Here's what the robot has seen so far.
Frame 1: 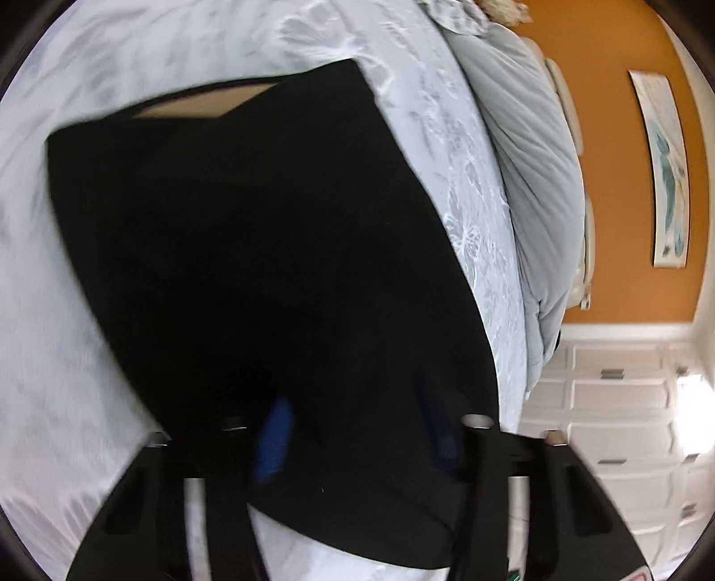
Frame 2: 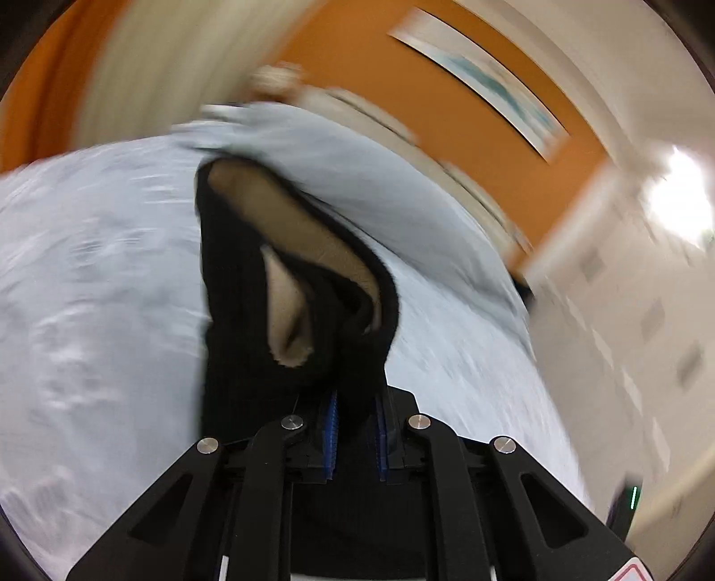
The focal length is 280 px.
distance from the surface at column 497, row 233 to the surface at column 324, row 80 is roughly 168.5 cm
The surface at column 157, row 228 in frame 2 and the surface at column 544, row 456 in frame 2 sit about 100.9 cm from each other.
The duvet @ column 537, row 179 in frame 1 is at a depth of 59.9 cm.
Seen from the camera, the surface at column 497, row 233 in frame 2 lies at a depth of 177.1 cm.
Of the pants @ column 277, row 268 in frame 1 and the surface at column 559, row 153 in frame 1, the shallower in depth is the pants @ column 277, row 268 in frame 1.
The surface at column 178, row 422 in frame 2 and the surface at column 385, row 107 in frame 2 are 207.5 cm apart.
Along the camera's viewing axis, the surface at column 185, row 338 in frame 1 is 8.4 cm out.
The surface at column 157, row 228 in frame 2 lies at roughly 33.9 cm from the camera.
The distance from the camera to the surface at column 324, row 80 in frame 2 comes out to 154.2 cm.
